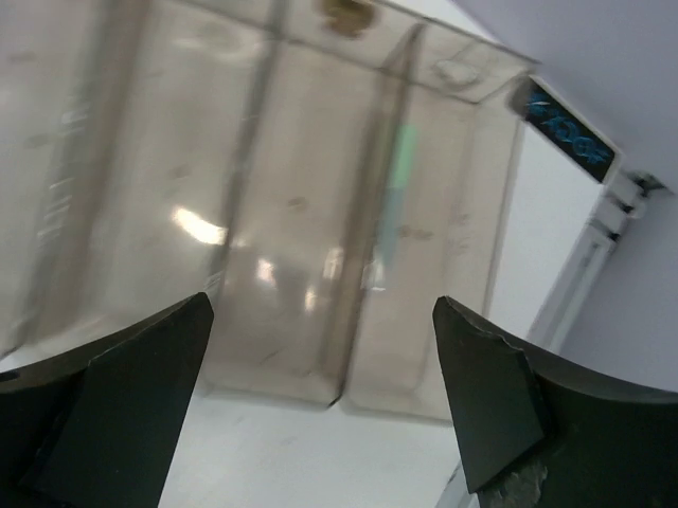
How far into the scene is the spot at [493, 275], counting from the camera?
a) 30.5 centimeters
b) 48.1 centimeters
a

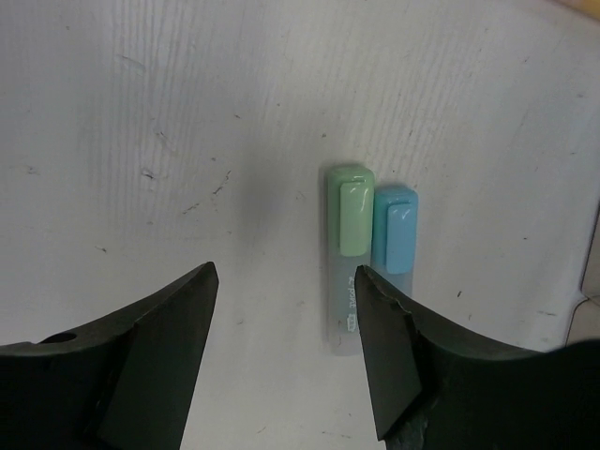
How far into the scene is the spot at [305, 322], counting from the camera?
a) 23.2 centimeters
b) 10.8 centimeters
a

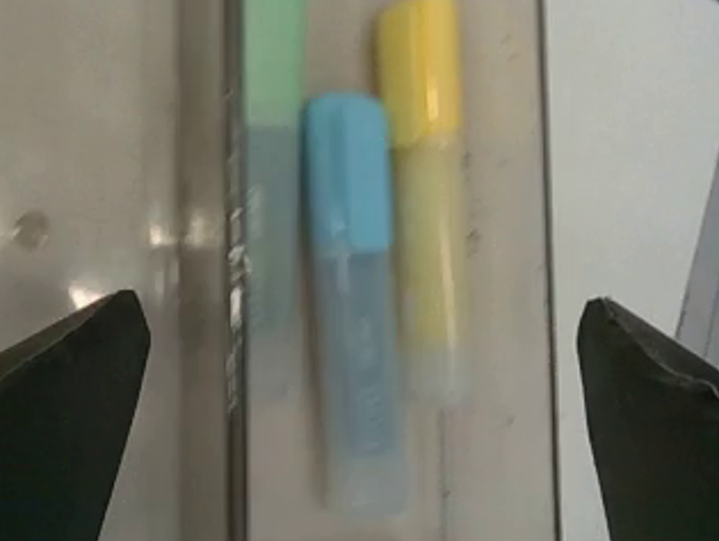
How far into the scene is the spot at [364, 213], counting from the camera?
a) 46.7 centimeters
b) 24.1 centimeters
b

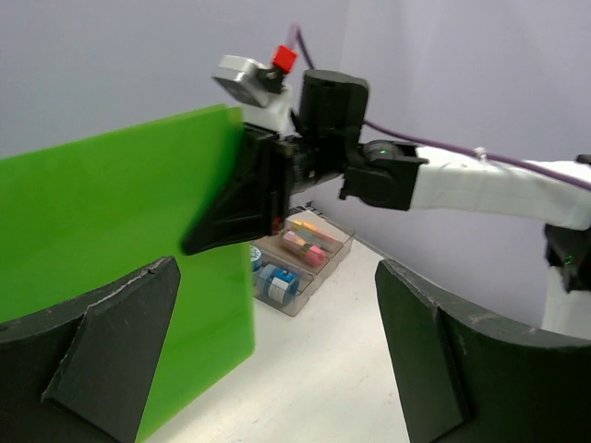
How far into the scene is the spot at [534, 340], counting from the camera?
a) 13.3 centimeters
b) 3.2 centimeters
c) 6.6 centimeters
c

